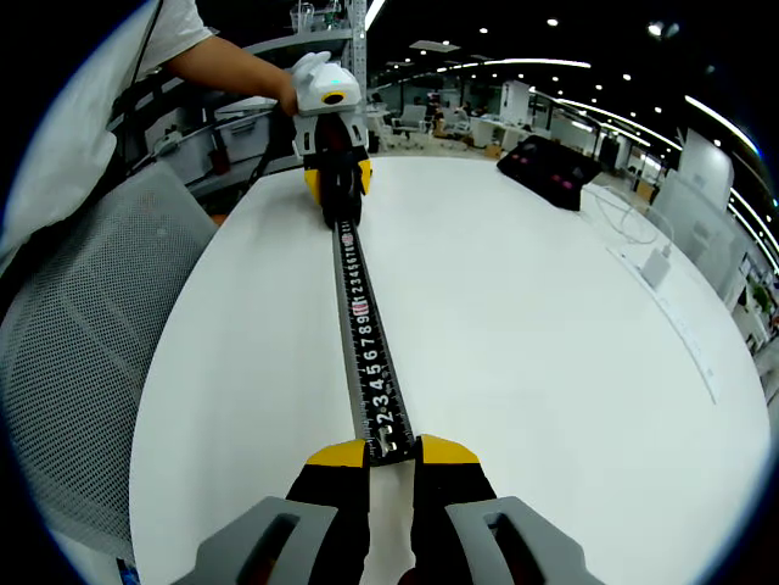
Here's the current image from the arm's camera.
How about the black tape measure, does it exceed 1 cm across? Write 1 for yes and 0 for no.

1

